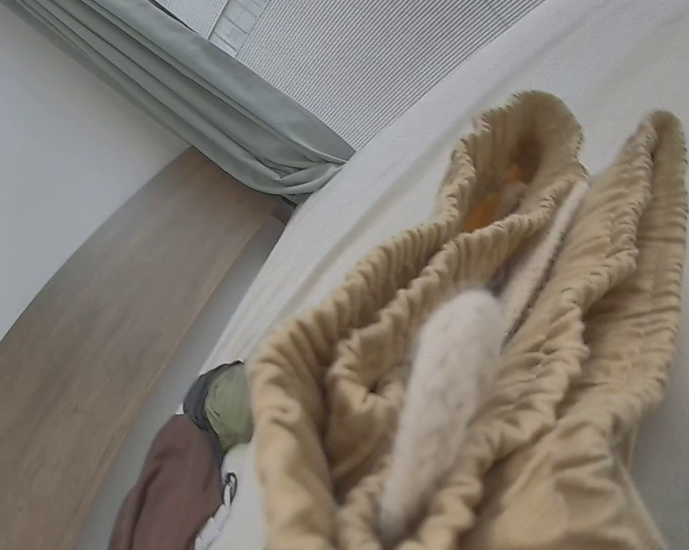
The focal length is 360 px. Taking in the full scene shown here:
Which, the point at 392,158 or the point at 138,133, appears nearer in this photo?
the point at 392,158

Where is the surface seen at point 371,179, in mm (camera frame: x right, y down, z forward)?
(50, -188, 698)

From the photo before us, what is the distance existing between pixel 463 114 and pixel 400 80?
0.664 meters

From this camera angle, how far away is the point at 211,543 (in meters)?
0.307

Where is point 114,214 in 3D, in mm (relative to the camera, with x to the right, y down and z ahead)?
(-695, -181, 997)

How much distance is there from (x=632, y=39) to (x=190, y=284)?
1.105 metres

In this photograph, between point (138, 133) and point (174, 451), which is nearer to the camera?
point (174, 451)

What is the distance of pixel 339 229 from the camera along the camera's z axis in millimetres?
623

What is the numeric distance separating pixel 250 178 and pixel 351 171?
427mm

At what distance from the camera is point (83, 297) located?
85.4 centimetres

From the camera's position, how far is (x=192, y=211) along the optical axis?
3.751 ft

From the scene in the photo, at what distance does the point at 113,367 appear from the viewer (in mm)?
822

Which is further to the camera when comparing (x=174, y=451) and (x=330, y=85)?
(x=330, y=85)

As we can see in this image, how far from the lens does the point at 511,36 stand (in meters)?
0.622

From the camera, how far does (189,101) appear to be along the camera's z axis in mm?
1110

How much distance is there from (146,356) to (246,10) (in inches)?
43.03

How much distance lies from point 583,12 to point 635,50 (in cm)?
26.1

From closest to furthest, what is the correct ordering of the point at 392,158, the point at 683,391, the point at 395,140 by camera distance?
the point at 683,391 < the point at 392,158 < the point at 395,140

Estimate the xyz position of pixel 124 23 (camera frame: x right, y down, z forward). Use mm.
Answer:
(-757, -829, 973)

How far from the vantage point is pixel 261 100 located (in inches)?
43.83

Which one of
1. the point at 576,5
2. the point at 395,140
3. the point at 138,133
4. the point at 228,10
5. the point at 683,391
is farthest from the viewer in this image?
the point at 138,133

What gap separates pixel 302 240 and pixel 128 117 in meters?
0.932

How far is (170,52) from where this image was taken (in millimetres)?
1016
